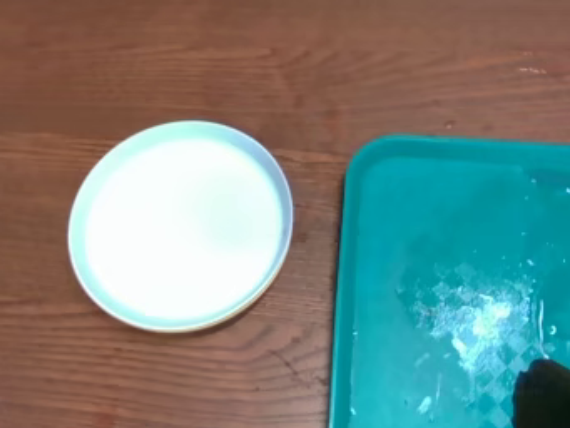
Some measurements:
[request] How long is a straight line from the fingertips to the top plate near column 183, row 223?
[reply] About 14.7 in.
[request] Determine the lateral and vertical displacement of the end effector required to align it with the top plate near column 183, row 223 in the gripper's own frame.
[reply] 2.4 in to the left, 6.2 in down.
